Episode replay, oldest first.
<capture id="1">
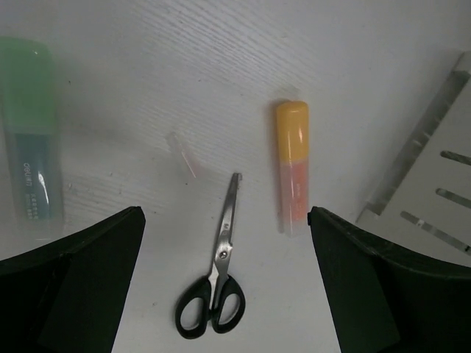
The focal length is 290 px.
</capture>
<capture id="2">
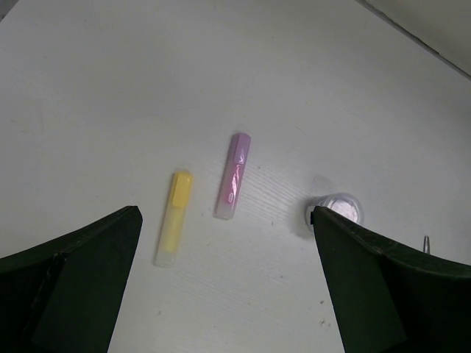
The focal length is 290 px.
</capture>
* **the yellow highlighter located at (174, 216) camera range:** 35 centimeters.
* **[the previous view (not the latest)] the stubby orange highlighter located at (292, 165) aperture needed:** 2 centimeters.
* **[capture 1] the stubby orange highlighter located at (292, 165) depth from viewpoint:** 22 centimeters.
